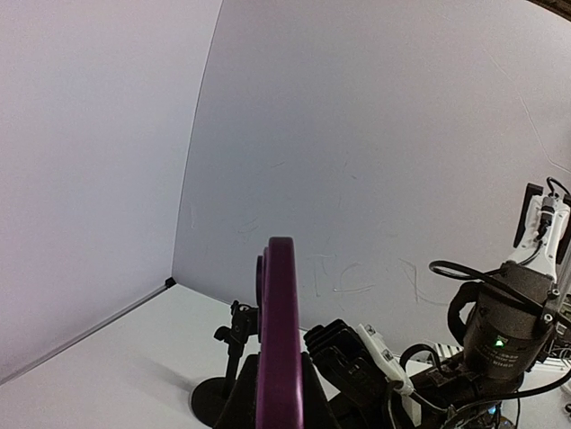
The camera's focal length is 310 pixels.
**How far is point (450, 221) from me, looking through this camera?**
638 mm

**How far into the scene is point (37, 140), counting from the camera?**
338 mm

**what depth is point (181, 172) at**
760 mm

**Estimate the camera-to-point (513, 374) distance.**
143 mm

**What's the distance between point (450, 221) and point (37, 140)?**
812 mm

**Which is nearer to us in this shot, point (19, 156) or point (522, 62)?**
point (19, 156)

